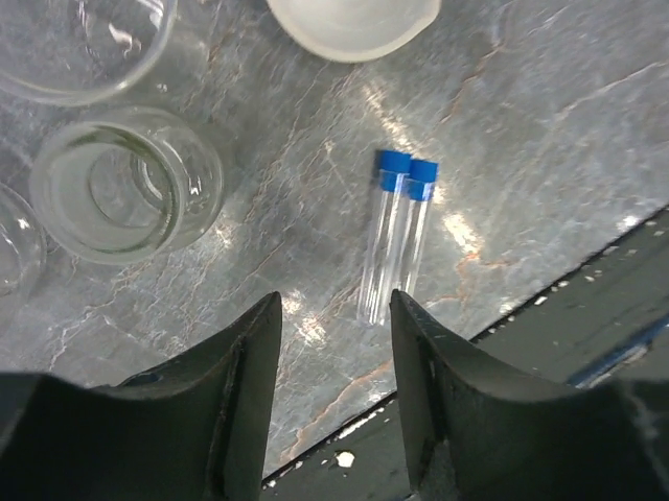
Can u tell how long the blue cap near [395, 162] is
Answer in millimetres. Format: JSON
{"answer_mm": 16}
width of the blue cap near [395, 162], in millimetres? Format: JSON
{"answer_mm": 12}
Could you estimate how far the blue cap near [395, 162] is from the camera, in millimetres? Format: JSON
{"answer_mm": 175}
